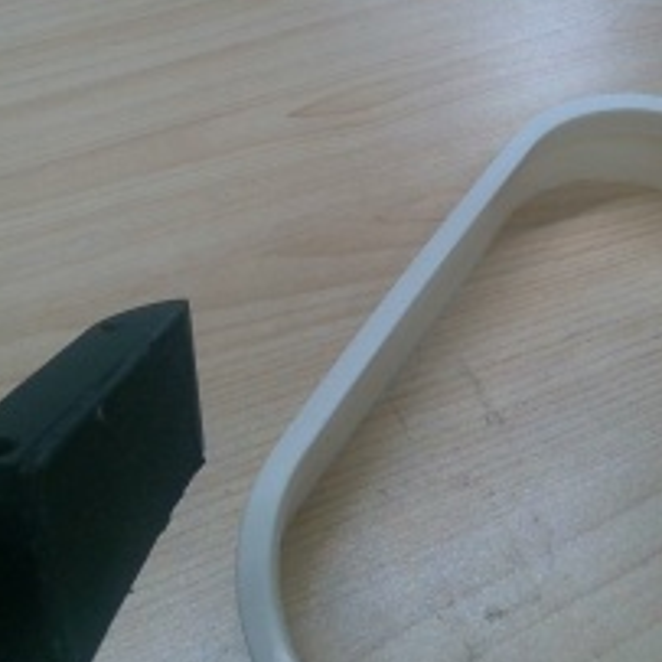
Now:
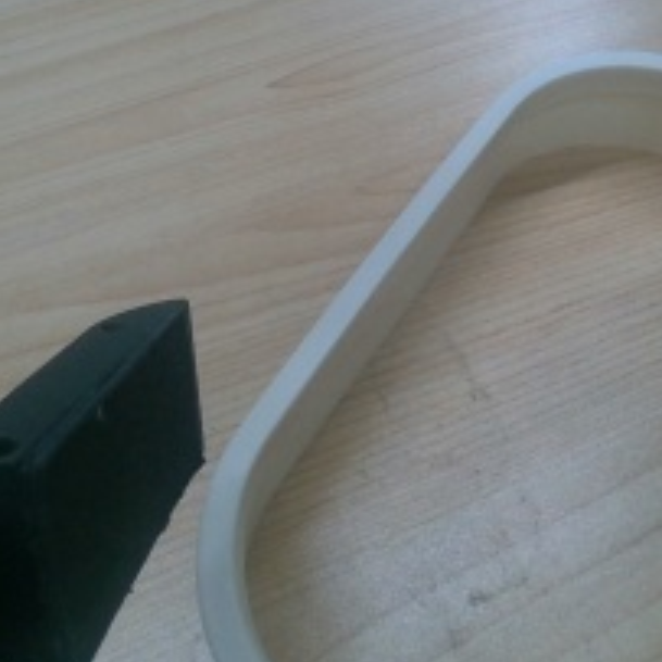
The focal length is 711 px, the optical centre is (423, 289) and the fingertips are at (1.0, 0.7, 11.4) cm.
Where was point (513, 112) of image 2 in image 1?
[532, 147]
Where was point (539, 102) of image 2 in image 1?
[555, 139]
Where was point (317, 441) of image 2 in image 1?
[340, 460]
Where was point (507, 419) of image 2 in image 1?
[520, 442]
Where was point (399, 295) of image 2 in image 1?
[420, 321]
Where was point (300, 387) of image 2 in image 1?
[333, 409]
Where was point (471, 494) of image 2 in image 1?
[487, 513]
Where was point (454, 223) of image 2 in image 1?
[473, 253]
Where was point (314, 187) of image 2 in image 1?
[335, 214]
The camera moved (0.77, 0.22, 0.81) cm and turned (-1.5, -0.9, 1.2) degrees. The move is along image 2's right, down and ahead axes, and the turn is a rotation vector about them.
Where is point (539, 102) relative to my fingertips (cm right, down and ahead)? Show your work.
Match in image 1: (555, 139)
Lens distortion: small
With the camera's turn undone = (555, 139) rotated by (1.5, 0.9, -1.2) degrees = (564, 116)
Parallax in x = 564 - 539 = 25 px
Pixels from centre = 564 - 423 = 141 px
Depth = (focal length · move right - pixels from centre · move ahead) / parallax = (711 · 0.77 - 141 · 0.81) / 25 = (547.47 - 114.21) / 25 = 433.26 / 25 = 17.3 cm
Right of the camera = (x - centre x) · depth / focal length = (539 - 423) · 17.3 / 711 = 2.8 cm
Down from the camera = (y - centre y) · depth / focal length = (102 - 289) · 17.3 / 711 = -4.6 cm
From the fingertips = (right, down, depth) - fingertips = (2.8, -4.6, 17.3) - (1.0, 0.7, 11.4) = (1.8, -5.3, 5.9) cm
Would the fingertips close on that exact spot? no
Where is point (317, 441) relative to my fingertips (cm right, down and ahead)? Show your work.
Match in image 1: (340, 460)
Lens distortion: small
With the camera's turn undone = (340, 460) rotated by (1.5, 0.9, -1.2) degrees = (355, 442)
Parallax in x = 355 - 317 = 38 px
Pixels from centre = 355 - 423 = -68 px
Depth = (focal length · move right - pixels from centre · move ahead) / parallax = (711 · 0.77 - (-68) · 0.81) / 38 = (547.47 - (-55.08)) / 38 = 602.55 / 38 = 15.9 cm
Right of the camera = (x - centre x) · depth / focal length = (317 - 423) · 15.9 / 711 = -2.4 cm
Down from the camera = (y - centre y) · depth / focal length = (441 - 289) · 15.9 / 711 = 3.4 cm
From the fingertips = (right, down, depth) - fingertips = (-2.4, 3.4, 15.9) - (1.0, 0.7, 11.4) = (-3.4, 2.7, 4.5) cm
Would the fingertips close on that exact spot? no
